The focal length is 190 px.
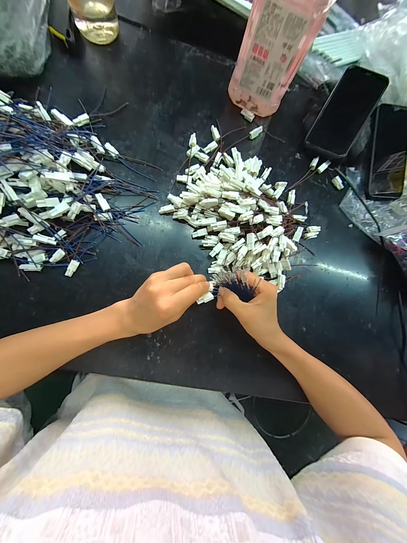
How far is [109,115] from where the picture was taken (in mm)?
316

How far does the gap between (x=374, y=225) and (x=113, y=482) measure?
0.530m

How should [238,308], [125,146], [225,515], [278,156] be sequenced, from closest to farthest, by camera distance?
[225,515], [238,308], [125,146], [278,156]

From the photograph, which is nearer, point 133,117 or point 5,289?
point 5,289

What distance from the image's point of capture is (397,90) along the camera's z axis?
0.360 m

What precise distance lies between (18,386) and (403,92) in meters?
0.772

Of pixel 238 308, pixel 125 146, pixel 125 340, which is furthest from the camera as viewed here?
pixel 125 146

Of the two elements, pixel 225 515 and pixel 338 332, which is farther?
pixel 338 332

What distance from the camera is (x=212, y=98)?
348 mm

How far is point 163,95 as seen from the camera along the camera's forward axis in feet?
1.091

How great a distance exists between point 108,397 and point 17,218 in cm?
26.6

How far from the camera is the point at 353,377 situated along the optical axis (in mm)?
341

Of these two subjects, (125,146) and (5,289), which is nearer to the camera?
(5,289)

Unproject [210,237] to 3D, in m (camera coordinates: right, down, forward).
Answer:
(0.012, -0.056, 0.313)

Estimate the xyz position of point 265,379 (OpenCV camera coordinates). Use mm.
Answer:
(103, 178, 312)

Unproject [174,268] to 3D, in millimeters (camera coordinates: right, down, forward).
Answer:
(-37, -4, 245)

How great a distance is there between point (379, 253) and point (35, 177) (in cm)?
57.1

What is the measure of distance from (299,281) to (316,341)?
0.361 ft

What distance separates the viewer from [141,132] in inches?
12.65

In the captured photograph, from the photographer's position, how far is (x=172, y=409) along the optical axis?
0.273 m

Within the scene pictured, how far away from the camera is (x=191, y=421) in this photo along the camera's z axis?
256mm

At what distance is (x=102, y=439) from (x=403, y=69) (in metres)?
0.762

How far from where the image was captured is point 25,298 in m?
0.276
